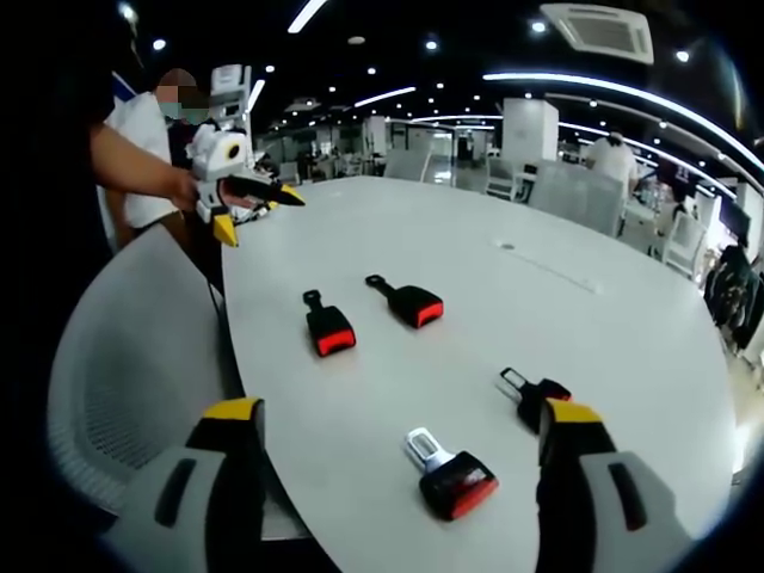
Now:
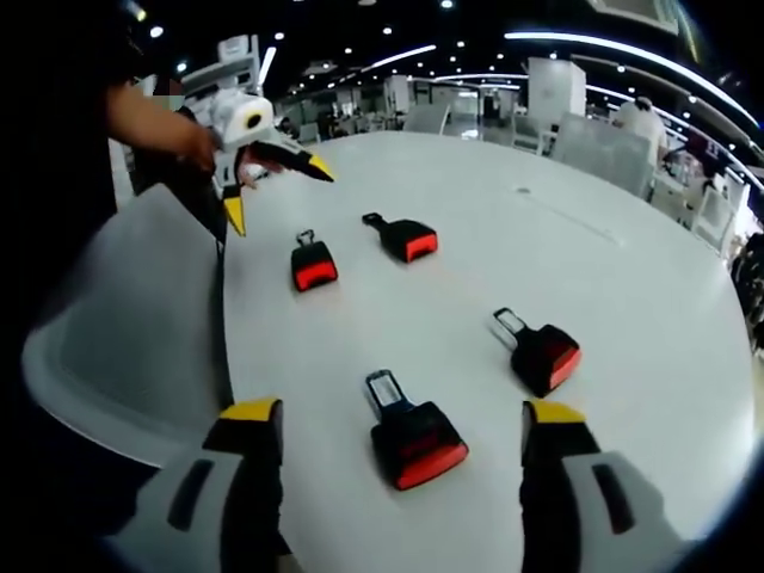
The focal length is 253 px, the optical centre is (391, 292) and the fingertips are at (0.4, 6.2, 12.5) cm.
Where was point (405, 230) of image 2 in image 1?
[414, 298]
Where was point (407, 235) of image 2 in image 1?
[418, 304]
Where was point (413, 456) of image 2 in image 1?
[459, 493]
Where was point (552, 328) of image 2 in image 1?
[548, 382]
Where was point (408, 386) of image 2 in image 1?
[442, 440]
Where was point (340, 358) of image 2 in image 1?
[375, 422]
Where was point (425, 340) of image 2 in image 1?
[446, 400]
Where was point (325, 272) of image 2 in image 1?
[345, 339]
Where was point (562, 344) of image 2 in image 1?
[558, 393]
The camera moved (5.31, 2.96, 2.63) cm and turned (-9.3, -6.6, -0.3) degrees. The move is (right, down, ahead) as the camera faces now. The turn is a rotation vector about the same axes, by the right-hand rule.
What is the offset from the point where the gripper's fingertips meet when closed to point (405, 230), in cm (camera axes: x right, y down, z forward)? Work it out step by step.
In image 1: (414, 298)
Lens distortion: small
Without the rotation = (414, 298) rotated by (9.3, 6.6, 0.3) degrees = (444, 257)
Parallax in x = 444 - 405 = 39 px
Pixels from centre = 444 - 391 = 53 px
Depth = (focal length · move right - pixels from centre · move ahead) / parallax = (253 · 5.31 - 53 · 2.63) / 39 = (1343.43 - 139.39) / 39 = 1204.04 / 39 = 30.9 cm
Right of the camera ≈ 1.7 cm
Down from the camera ≈ -7.7 cm
Offset = (right, down, depth) - fingertips = (1.7, -7.7, 30.9) - (0.4, 6.2, 12.5) = (1.3, -13.9, 18.4) cm
Between the fingers? no
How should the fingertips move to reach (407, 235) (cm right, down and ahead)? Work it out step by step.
In image 1: (418, 304)
Lens distortion: small
Without the rotation = (418, 304) rotated by (9.3, 6.6, 0.3) degrees = (448, 263)
Parallax in x = 448 - 407 = 41 px
Pixels from centre = 448 - 391 = 57 px
Depth = (focal length · move right - pixels from centre · move ahead) / parallax = (253 · 5.31 - 57 · 2.63) / 41 = (1343.43 - 149.91) / 41 = 1193.52 / 41 = 29.1 cm
Right of the camera ≈ 1.9 cm
Down from the camera ≈ -6.7 cm
Offset = (right, down, depth) - fingertips = (1.9, -6.7, 29.1) - (0.4, 6.2, 12.5) = (1.5, -12.9, 16.6) cm
Between the fingers? no
